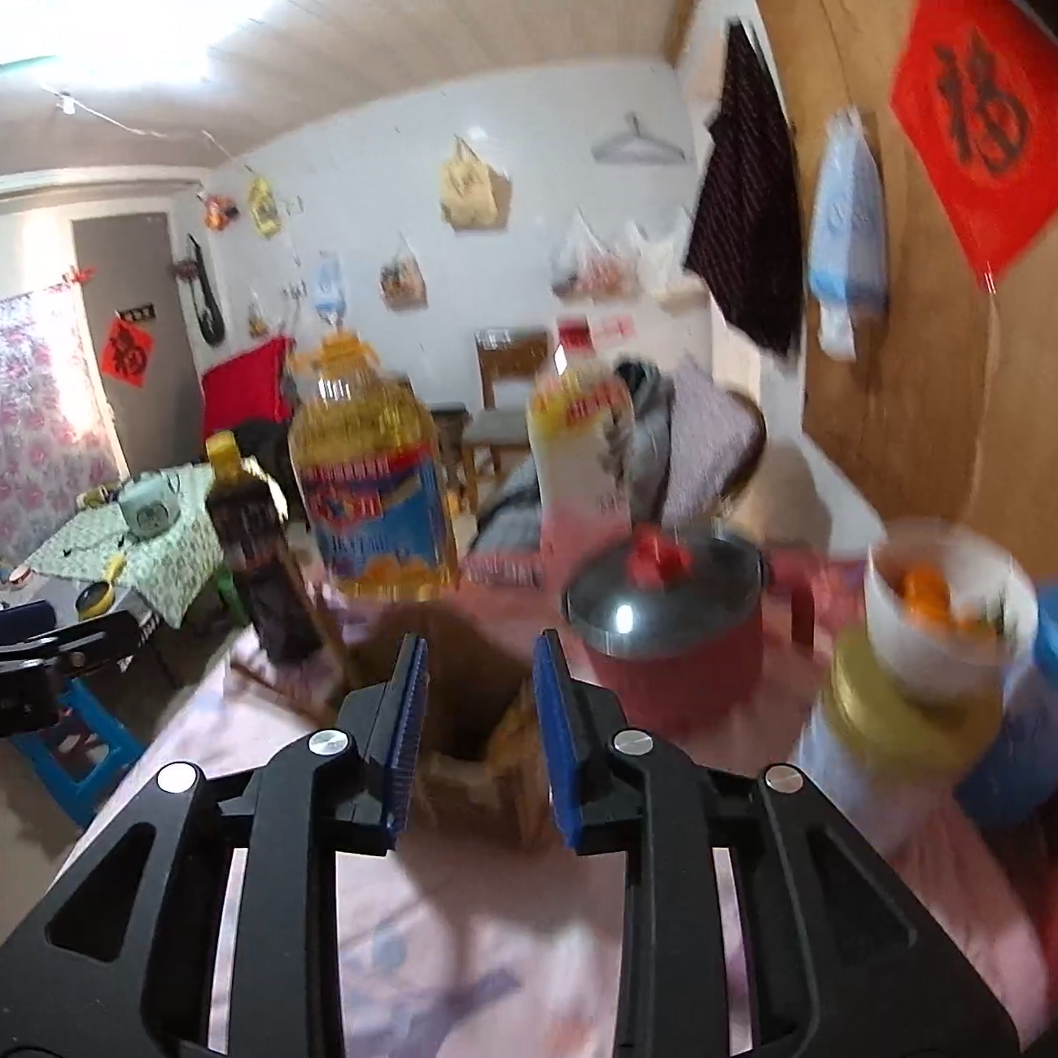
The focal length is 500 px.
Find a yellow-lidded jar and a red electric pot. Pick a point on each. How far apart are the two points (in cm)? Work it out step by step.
Yellow-lidded jar: at (365, 446), depth ≈ 49.1 cm
Red electric pot: at (663, 611), depth ≈ 34.3 cm
Difference across the image ≈ 28.6 cm
Depth difference = 49.1 - 34.3 = 14.8 cm
Distance = √(difference across the image² + depth difference²) = √(28.6² + 14.8²) = 32.2 cm
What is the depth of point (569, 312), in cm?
222.5
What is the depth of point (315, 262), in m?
2.36
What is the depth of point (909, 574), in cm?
21.4
